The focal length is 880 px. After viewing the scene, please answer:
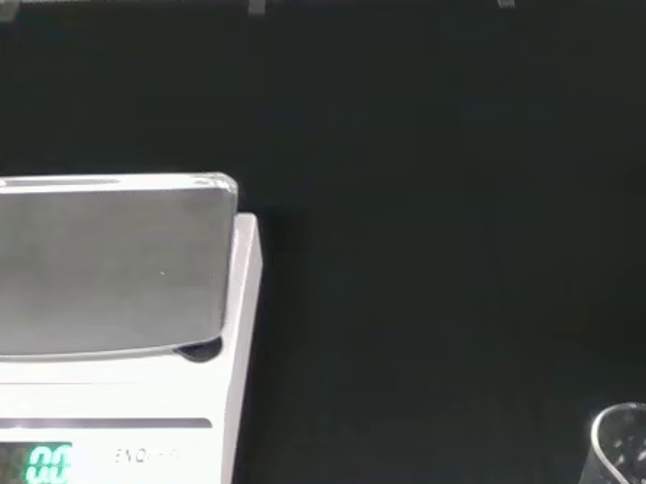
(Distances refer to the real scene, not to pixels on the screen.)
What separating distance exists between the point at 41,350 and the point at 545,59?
1.826 feet

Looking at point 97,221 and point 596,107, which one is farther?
point 596,107

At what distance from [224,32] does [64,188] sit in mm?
328

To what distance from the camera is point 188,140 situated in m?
0.77

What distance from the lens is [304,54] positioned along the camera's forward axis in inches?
34.24

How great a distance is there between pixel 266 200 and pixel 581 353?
10.88 inches

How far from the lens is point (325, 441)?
1.796 feet

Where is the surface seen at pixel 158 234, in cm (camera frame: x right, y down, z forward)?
(-11.0, -0.5, 59.7)

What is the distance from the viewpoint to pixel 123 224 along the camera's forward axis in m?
0.61

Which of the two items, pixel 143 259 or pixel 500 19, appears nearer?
pixel 143 259

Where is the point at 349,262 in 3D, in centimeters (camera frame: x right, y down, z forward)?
(1.9, 1.5, 66.1)

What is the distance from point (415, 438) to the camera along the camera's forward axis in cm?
54.6

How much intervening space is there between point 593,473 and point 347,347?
195mm

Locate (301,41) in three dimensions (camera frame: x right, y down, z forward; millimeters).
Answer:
(-21, -200, 887)

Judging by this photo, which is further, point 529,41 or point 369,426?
point 529,41

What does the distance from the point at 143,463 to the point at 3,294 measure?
0.15m

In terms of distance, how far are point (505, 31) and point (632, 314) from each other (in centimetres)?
38.8

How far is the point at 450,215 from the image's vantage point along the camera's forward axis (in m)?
0.70

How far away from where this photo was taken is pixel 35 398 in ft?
1.70

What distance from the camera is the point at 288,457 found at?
1.770 ft

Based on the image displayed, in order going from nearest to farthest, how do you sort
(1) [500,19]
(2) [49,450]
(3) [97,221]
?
(2) [49,450], (3) [97,221], (1) [500,19]

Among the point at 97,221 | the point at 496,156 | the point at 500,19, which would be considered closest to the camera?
the point at 97,221

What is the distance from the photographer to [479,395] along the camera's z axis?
0.57m
